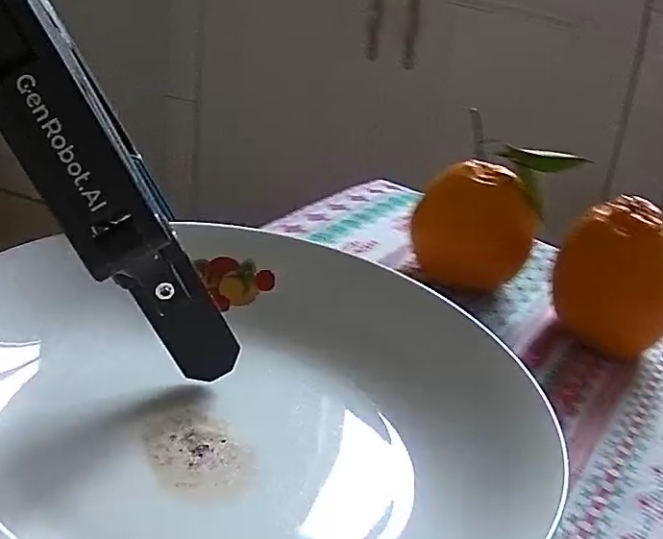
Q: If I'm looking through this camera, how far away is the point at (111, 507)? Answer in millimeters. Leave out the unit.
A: 151
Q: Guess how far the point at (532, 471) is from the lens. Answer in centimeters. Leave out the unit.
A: 15.8
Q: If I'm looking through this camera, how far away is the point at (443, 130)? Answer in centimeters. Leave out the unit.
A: 111.6
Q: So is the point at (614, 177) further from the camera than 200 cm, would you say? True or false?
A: false
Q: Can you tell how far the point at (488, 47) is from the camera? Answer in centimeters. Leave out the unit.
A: 103.0
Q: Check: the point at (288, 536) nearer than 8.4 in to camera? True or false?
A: true
